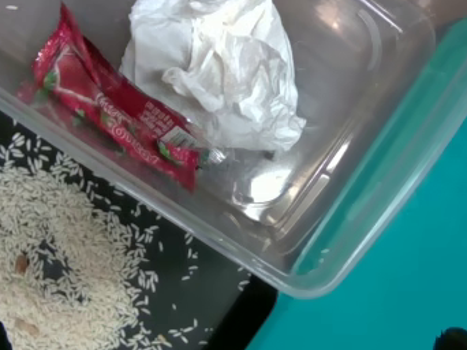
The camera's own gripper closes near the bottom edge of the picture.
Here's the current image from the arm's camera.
**Question:** So if I just push forward from here, do I pass within 4 cm of the red sauce packet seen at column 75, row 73?
**Answer:** no

**Question:** How far should the end effector advance along its axis to be level with the red sauce packet (centimeters)?
**Answer:** 18.3 cm

